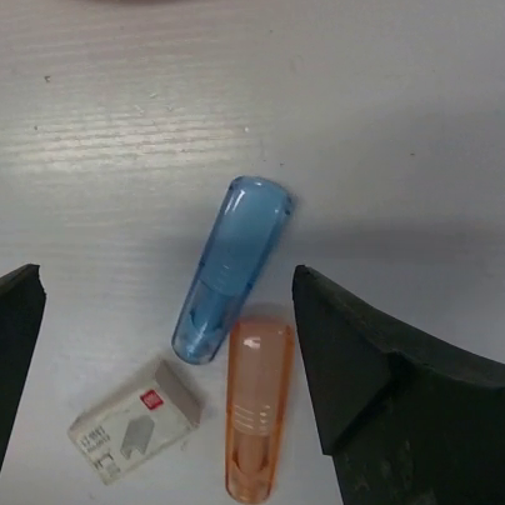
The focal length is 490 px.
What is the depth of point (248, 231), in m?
0.197
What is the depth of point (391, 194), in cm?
19.8
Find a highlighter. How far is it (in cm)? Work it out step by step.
Location: (263, 341)
Edges: (227, 408), (284, 412)
Size in the image = √((284 - 227)² + (412 - 408)²) = 57 px
Actual size ≈ 2.4 cm
Distance = focal length · actual size / size in the image = 490 · 2.4 / 57 = 20.6 cm
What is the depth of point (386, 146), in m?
0.196
